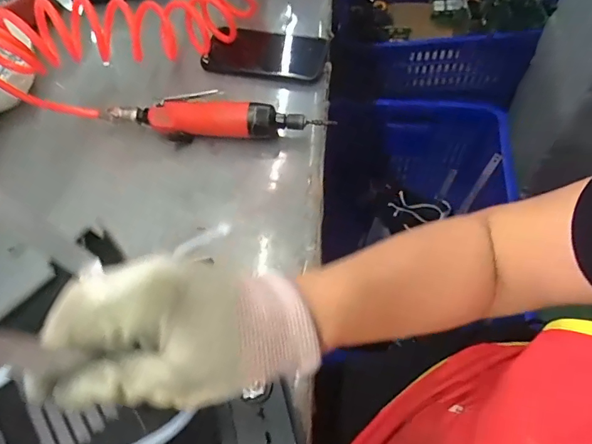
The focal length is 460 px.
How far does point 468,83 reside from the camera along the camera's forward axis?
50.65 inches

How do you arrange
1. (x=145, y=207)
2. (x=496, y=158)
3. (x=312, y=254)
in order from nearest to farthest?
(x=312, y=254), (x=145, y=207), (x=496, y=158)

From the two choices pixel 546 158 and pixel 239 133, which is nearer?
pixel 239 133

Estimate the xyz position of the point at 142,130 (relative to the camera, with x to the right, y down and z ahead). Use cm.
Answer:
(-18.7, -11.1, 56.2)

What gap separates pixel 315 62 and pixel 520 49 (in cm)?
78.5

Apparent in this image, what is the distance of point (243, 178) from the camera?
1.727 ft

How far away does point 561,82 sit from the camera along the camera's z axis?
1234 millimetres

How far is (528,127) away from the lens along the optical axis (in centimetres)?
137.4

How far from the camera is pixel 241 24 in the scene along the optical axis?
2.119 feet

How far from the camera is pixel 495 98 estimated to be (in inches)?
51.61

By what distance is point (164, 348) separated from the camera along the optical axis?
0.212m

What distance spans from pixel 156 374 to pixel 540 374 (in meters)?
0.253

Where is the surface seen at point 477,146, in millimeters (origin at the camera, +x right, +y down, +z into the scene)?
(433, -180, 1104)

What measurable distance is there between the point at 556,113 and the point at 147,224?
1252 millimetres

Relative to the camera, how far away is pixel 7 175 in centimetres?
52.9

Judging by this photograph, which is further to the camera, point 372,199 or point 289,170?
point 372,199

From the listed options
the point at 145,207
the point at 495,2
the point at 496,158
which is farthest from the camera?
the point at 495,2

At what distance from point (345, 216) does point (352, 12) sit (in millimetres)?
554

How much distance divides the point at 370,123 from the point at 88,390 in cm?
103.0

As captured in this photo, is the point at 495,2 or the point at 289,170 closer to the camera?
the point at 289,170

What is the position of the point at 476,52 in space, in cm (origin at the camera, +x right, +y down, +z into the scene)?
(46.1, -43.0, 117.8)

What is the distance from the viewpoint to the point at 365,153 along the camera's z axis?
47.94 inches
